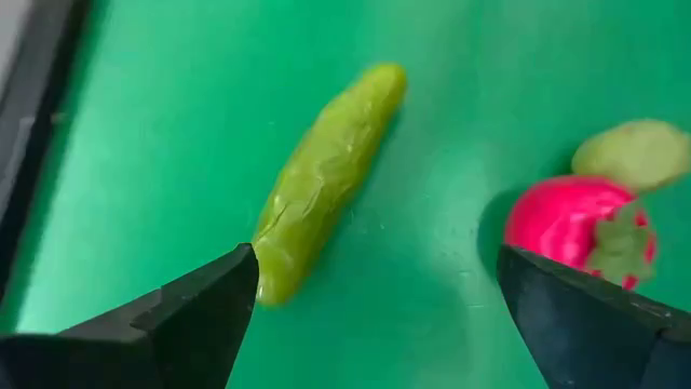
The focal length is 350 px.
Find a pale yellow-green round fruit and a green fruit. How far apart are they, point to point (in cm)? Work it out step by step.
Pale yellow-green round fruit: pixel (637, 155), depth ≈ 18.6 cm
Green fruit: pixel (322, 176), depth ≈ 19.0 cm
Difference across the image ≈ 17.0 cm
Depth difference = 19.0 - 18.6 = 0.4 cm
Total distance = sqrt(difference across the image^2 + depth difference^2) = sqrt(17.0^2 + 0.4^2) = 17.0 cm
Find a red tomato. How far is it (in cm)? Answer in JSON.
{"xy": [563, 205], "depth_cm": 17.1}
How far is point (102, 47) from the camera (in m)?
0.269
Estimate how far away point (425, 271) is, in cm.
22.7
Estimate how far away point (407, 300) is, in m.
0.225
